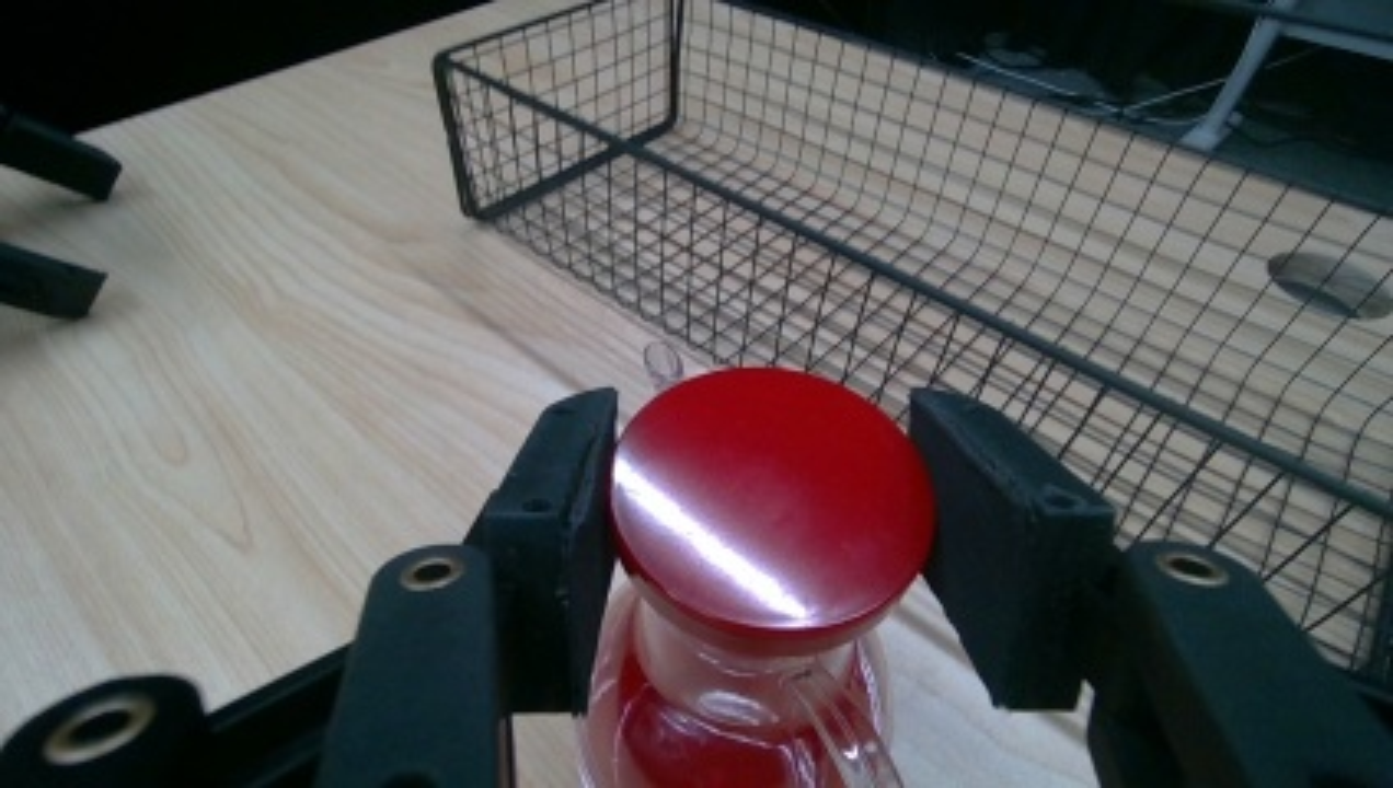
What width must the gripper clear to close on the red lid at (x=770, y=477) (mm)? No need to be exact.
35
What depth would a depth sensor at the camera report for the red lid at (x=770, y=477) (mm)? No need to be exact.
81
